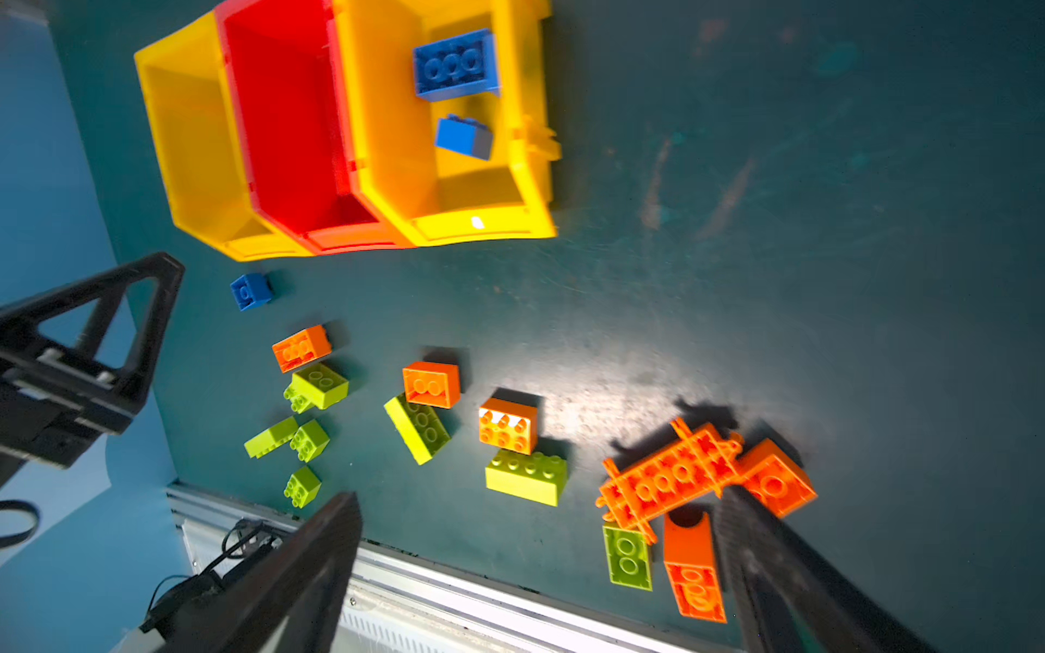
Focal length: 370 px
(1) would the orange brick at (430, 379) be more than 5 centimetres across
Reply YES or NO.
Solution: NO
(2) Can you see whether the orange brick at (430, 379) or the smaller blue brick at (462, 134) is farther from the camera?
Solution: the orange brick
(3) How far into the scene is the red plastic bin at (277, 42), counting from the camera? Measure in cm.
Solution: about 30.6 centimetres
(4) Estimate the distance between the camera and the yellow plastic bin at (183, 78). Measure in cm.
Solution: about 33.8 centimetres
